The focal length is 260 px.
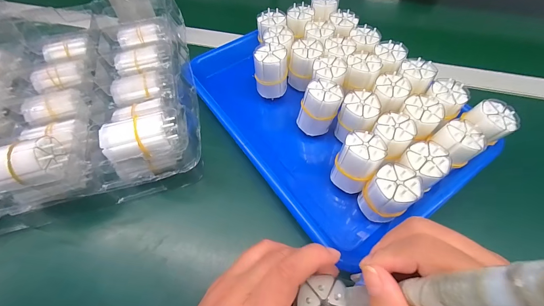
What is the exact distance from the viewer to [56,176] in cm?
23.1

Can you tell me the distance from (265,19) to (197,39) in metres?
0.177

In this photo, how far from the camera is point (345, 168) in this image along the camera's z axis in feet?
0.836

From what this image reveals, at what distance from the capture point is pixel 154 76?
33.6 cm

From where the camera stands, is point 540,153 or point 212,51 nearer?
point 212,51

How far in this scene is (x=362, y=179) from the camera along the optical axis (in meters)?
0.252

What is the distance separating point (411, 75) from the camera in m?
0.294

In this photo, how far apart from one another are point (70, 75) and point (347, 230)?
0.395 meters

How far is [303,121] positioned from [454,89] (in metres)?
0.167

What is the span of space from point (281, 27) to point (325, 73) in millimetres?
96

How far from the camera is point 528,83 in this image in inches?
36.04

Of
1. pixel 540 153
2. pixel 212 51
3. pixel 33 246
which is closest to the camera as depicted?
pixel 33 246

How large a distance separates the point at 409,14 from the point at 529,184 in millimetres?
975

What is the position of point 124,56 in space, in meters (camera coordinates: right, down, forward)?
(-0.198, -0.130, 0.356)

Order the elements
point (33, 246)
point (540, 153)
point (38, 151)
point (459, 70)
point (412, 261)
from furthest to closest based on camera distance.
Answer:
point (459, 70) → point (540, 153) → point (33, 246) → point (38, 151) → point (412, 261)

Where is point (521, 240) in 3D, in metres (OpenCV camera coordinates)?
(0.908, 0.318, 0.955)

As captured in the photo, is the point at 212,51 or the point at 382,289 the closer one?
the point at 382,289

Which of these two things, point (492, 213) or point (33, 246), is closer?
point (33, 246)

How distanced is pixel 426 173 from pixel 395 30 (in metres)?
1.506

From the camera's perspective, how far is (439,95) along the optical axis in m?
0.277

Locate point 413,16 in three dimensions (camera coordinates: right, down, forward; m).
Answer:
(0.737, -0.710, 1.367)

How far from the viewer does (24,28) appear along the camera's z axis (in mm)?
363

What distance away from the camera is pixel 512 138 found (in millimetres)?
943
